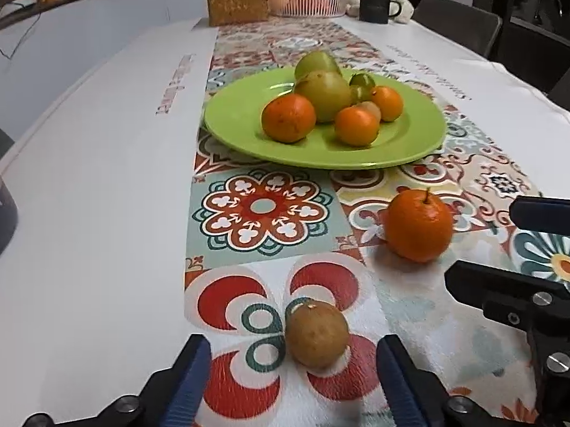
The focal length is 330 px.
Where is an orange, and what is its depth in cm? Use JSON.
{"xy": [418, 222], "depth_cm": 16.0}
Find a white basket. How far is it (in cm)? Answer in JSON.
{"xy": [284, 1], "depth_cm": 72.0}
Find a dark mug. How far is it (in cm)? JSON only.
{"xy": [373, 8], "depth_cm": 68.7}
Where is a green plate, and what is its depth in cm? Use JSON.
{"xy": [233, 113], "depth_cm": 27.3}
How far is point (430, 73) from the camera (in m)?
0.42
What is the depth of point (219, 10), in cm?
66.1
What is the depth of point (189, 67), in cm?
43.7
